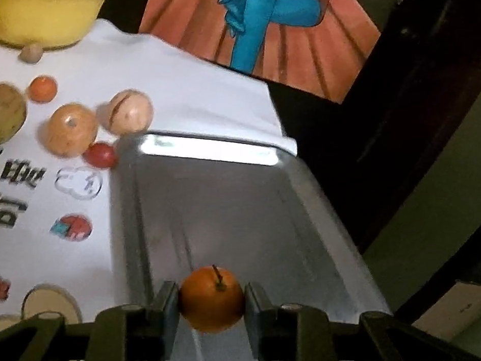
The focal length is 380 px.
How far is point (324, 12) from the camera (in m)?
0.83
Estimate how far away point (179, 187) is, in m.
0.34
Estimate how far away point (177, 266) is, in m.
0.28
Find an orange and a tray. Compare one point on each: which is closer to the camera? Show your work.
Orange: pixel (211, 298), depth ≈ 13.4 cm
Tray: pixel (208, 173), depth ≈ 37.4 cm
Depths: 13.4 < 37.4
Closer to the camera: orange
